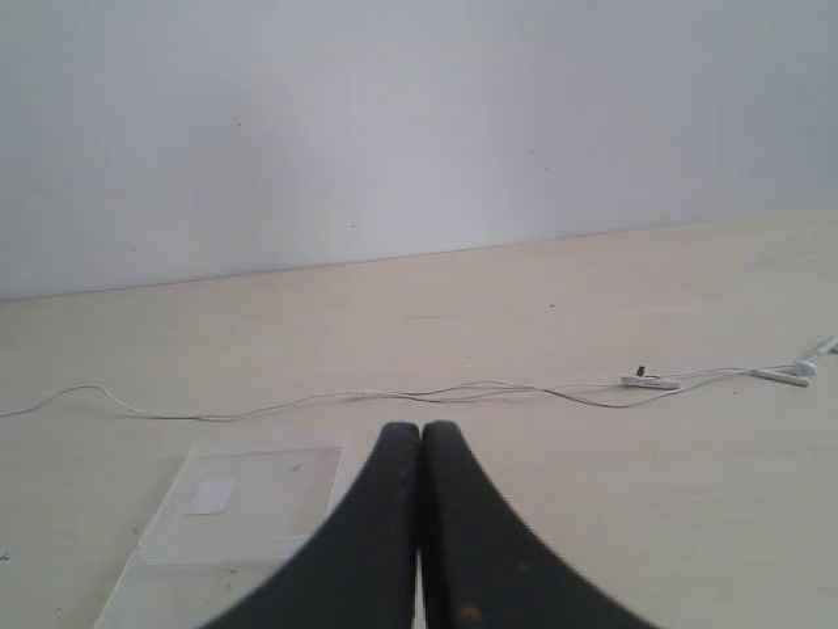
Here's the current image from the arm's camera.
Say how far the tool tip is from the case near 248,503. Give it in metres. 0.318m
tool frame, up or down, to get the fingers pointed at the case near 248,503 down
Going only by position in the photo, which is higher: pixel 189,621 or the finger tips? the finger tips
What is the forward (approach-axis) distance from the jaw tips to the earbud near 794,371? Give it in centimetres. 29.6cm
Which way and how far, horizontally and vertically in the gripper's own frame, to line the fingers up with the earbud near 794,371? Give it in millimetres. 260mm right, 135mm down
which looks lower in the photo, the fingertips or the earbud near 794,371 the fingertips
